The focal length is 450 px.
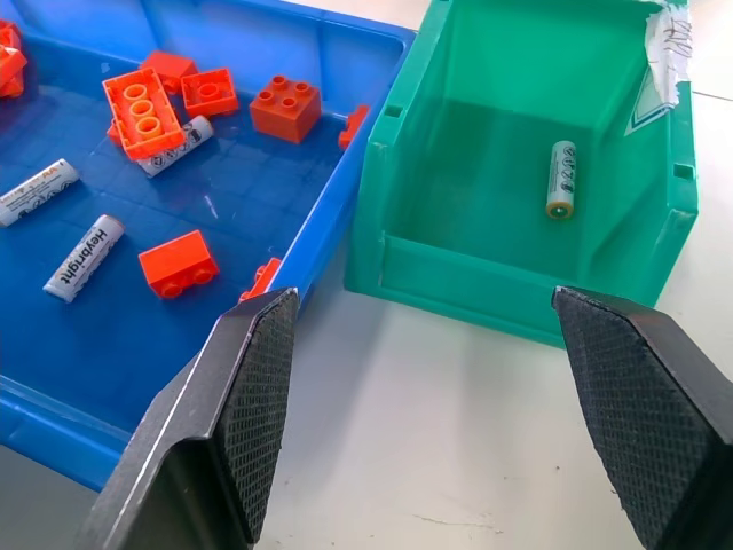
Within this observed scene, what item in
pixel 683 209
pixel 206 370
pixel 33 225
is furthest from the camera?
pixel 33 225

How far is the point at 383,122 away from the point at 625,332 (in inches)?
5.45

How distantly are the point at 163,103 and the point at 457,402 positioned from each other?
0.758 ft

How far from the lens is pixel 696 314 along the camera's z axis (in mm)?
211

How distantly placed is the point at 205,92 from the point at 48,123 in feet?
0.33

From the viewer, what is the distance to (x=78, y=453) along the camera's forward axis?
0.422 ft

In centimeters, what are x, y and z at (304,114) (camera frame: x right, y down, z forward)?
(-3.4, -9.5, 26.7)

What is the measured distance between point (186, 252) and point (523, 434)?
0.17 meters

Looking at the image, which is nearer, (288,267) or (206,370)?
(206,370)

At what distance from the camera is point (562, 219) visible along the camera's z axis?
10.07 inches

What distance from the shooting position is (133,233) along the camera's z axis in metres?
0.24

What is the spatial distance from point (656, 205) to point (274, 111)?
20.1cm

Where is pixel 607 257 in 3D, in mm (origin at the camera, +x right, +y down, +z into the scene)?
(120, -8, 218)

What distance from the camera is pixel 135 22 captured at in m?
0.29

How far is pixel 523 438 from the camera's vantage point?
188 millimetres

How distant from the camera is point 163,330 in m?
0.21

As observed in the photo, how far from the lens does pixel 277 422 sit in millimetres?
81

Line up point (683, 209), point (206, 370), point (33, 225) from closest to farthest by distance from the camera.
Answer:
point (206, 370) < point (683, 209) < point (33, 225)

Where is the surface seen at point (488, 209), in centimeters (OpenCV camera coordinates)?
(7.3, -3.7, 25.9)

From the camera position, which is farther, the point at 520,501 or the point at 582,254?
the point at 582,254

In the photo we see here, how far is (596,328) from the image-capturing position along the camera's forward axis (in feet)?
0.27

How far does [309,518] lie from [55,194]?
8.62 inches

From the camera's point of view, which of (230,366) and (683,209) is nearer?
(230,366)
